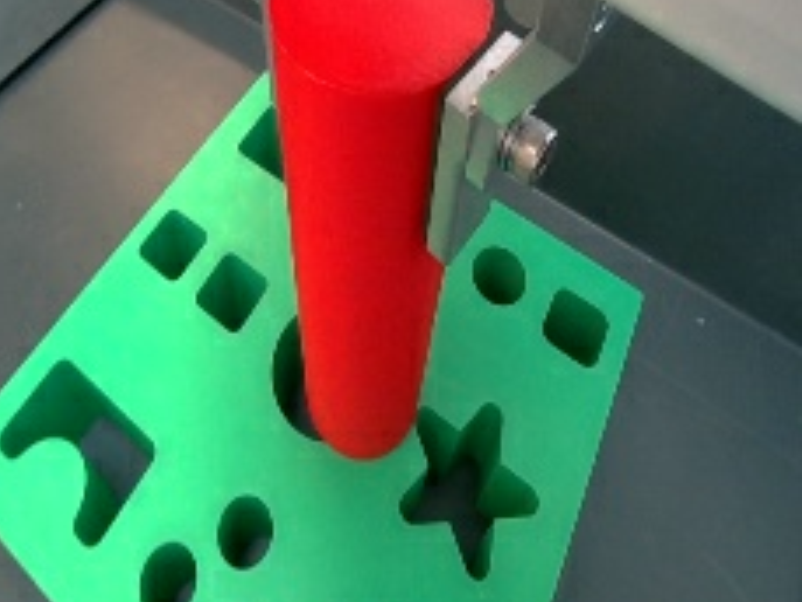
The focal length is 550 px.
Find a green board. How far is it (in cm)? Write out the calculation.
Position in the image: (211, 470)
Edge pixels: (61, 319), (554, 578)
Size in the image = √((554 − 61)² + (578 − 319)²) = 557 px
Actual size ≈ 23.0 cm
Depth = focal length × actual size / size in the image = 550 × 23.0 / 557 = 22.7 cm
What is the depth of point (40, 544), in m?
0.212
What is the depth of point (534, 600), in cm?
20.5
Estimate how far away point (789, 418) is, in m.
0.290
